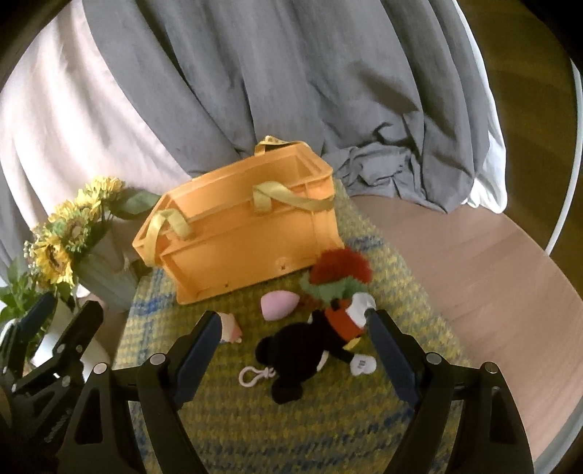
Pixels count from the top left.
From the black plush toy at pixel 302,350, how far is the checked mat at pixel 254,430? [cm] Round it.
11 cm
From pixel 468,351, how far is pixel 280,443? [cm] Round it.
23 cm
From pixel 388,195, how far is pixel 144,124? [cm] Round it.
58 cm
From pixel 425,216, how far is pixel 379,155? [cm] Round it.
16 cm
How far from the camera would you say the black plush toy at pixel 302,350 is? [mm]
200 mm
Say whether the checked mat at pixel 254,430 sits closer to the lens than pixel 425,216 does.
Yes
